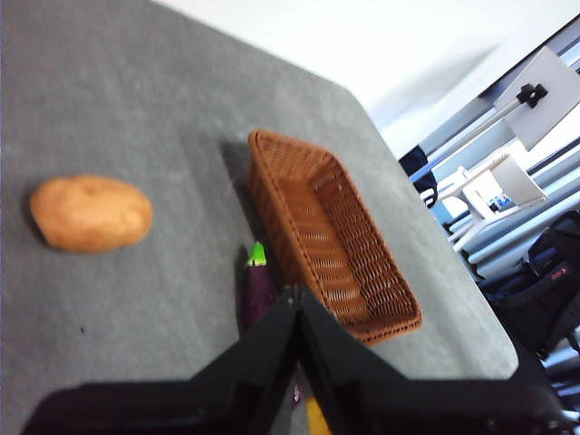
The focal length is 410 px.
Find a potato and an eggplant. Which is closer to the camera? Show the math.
Potato: at (91, 213), depth ≈ 30.5 cm
Eggplant: at (258, 288), depth ≈ 41.2 cm
Depths: 30.5 < 41.2
Answer: potato
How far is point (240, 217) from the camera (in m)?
0.500
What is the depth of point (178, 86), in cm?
56.9
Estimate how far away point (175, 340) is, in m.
0.348
